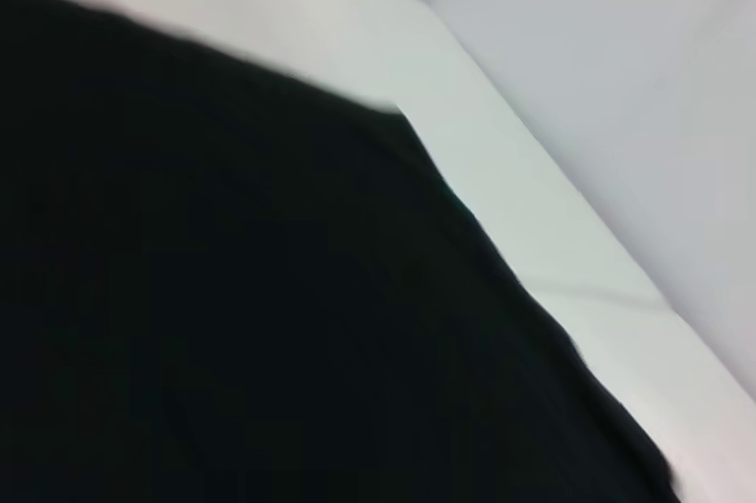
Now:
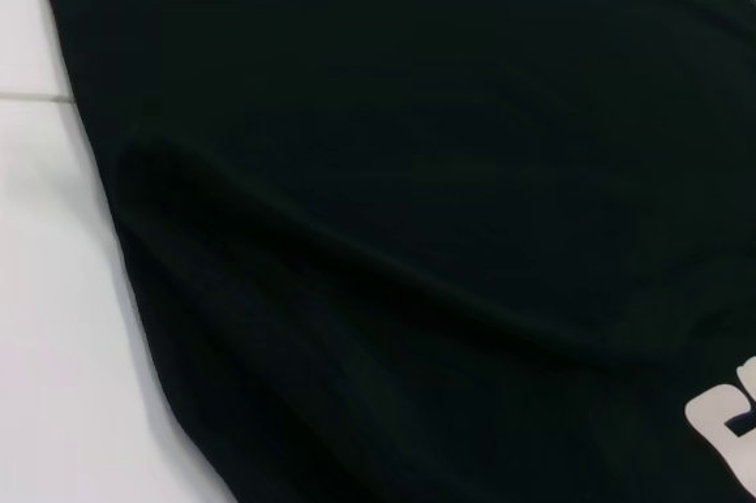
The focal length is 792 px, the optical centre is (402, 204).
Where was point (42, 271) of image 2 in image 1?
out of view
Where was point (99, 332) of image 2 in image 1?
out of view
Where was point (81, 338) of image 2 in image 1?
out of view
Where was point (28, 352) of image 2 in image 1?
out of view
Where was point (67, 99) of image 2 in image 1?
out of view
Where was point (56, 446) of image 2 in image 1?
out of view
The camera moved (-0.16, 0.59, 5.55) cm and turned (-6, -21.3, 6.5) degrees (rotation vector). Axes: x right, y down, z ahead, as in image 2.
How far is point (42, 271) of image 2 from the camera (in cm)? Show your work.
In image 1: out of view, so can't triangulate
Depth ≈ 23.3 cm
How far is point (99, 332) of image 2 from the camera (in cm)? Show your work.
In image 1: out of view, so can't triangulate
Depth ≈ 22.6 cm
